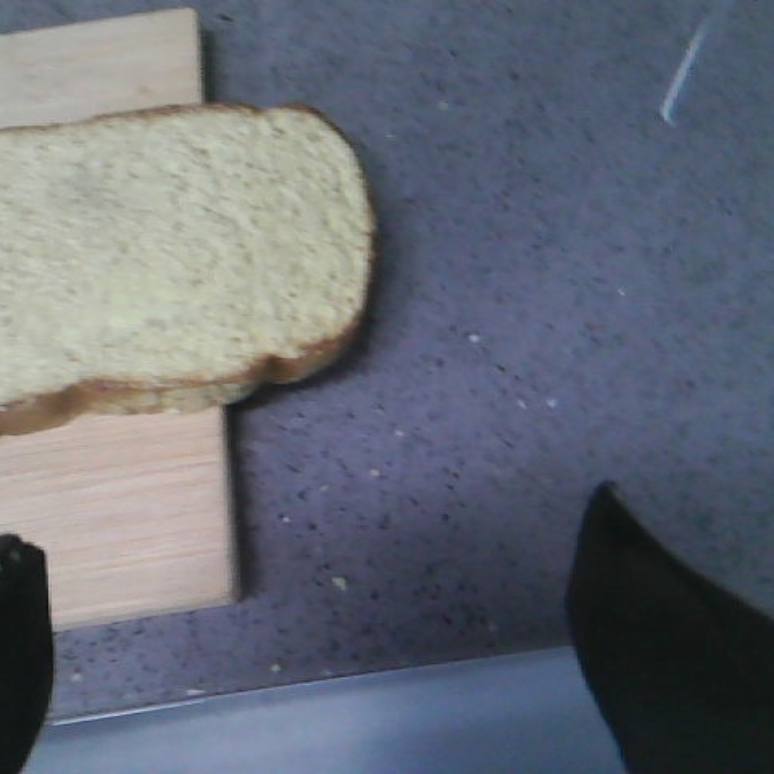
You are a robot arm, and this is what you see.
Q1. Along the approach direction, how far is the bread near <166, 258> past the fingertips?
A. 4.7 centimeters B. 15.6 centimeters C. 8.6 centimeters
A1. B. 15.6 centimeters

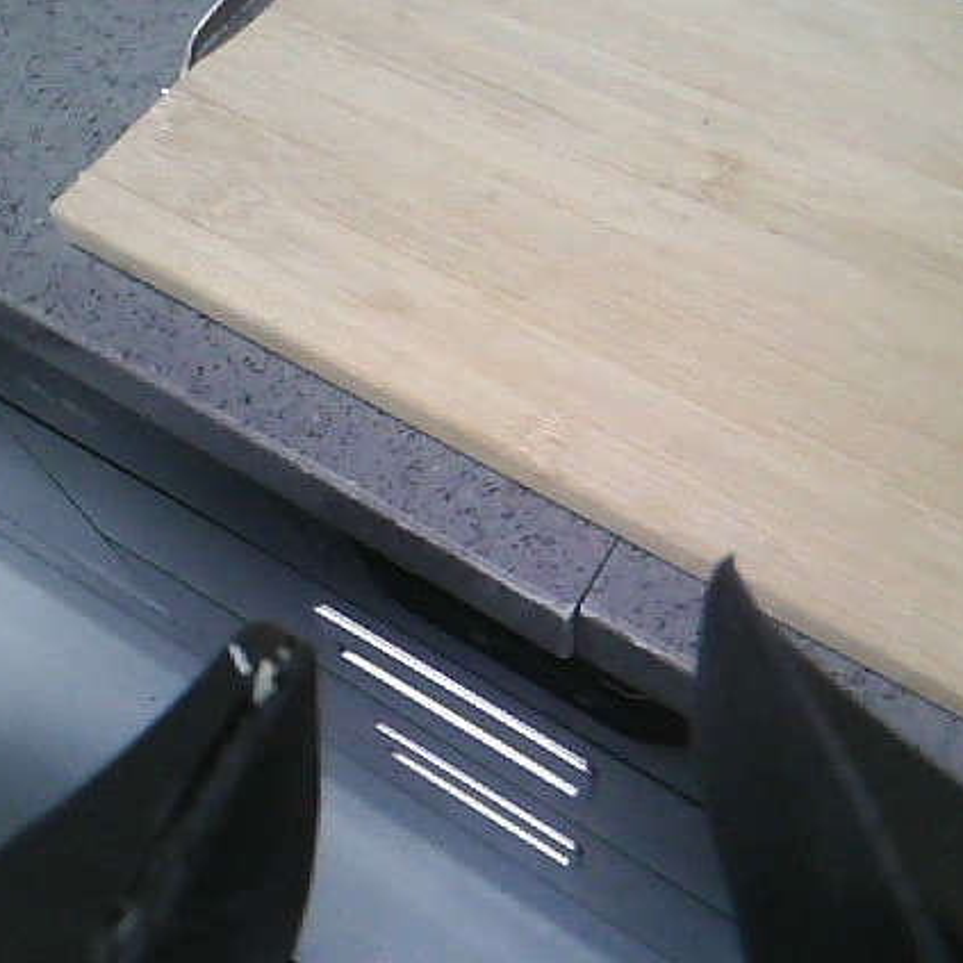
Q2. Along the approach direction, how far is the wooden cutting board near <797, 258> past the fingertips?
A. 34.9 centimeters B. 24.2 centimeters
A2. B. 24.2 centimeters

